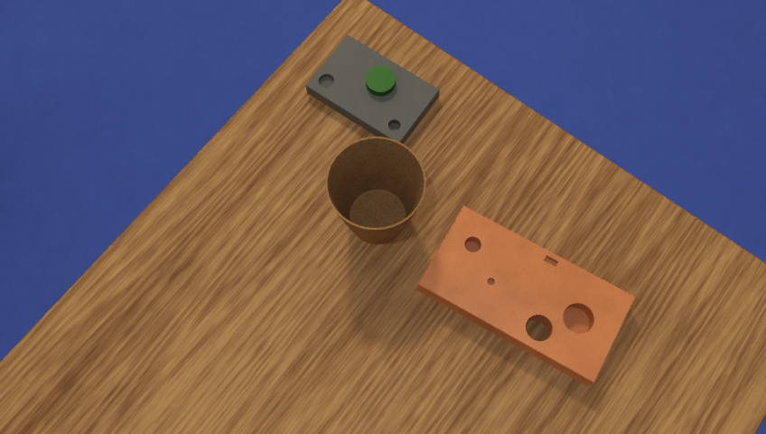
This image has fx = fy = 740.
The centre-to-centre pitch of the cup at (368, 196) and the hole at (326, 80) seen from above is 16.1 centimeters.
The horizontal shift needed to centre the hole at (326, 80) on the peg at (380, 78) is 5.9 centimeters.
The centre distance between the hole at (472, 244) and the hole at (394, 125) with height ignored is 15.5 centimeters.
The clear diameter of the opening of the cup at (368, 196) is 8.8 centimeters.
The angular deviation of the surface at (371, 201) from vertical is 90 degrees.
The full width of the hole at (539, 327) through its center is 2.5 centimeters.
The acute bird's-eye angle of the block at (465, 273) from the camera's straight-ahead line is 58 degrees.
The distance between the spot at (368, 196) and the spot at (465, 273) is 13.1 centimeters.
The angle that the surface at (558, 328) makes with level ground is 0 degrees.
